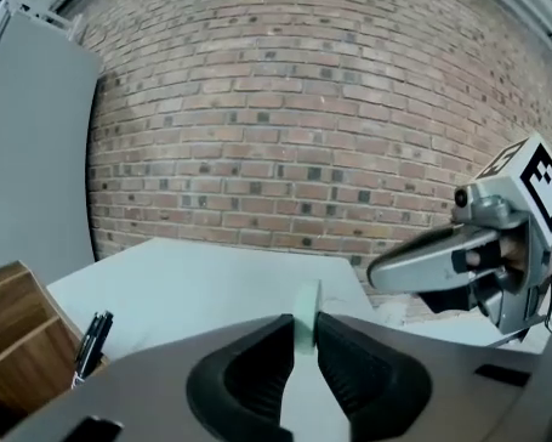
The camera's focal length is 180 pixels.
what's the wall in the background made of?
brick
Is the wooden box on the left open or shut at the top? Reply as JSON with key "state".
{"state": "open"}
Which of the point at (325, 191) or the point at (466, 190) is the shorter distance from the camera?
point at (466, 190)
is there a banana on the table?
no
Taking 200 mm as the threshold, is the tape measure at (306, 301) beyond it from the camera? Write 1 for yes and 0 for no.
0
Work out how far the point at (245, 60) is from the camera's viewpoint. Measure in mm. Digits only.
530
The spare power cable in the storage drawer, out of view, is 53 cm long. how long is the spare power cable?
53 cm
